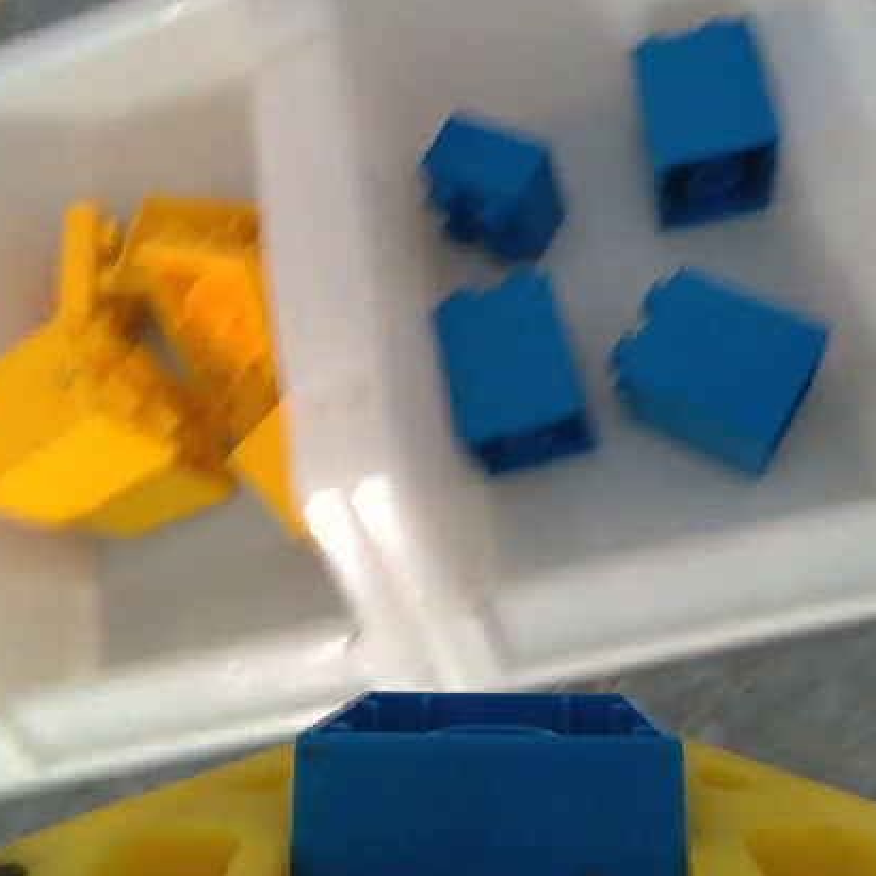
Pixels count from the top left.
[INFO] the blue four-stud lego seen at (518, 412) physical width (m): 0.030
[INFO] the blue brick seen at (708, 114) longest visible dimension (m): 0.048
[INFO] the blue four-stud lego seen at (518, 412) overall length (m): 0.047
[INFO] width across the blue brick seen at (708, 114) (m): 0.032
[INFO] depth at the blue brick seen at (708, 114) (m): 0.210
